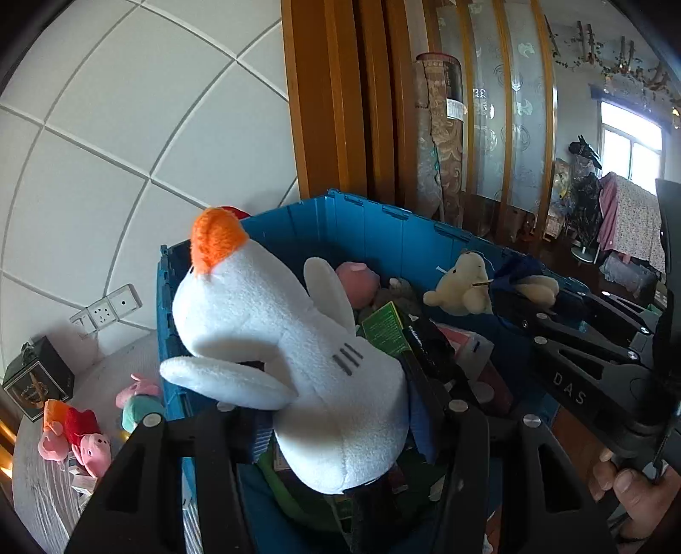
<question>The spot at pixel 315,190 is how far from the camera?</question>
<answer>74.8 cm</answer>
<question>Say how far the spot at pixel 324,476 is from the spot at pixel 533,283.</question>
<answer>16.1 cm</answer>
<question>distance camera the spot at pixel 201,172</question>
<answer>60.4 cm</answer>
